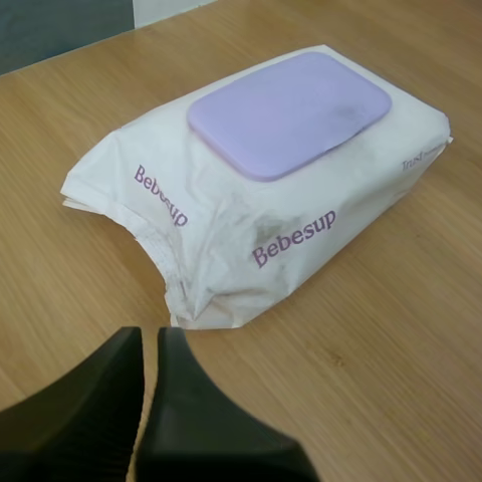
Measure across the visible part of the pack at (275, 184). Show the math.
True size ≈ 12.1 cm
Endpoints: (195, 92), (335, 253)
Size in the image = √((335 - 195)² + (253 - 92)²) = 213 px
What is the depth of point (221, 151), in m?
0.194
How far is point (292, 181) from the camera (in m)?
0.189
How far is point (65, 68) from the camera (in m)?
0.334
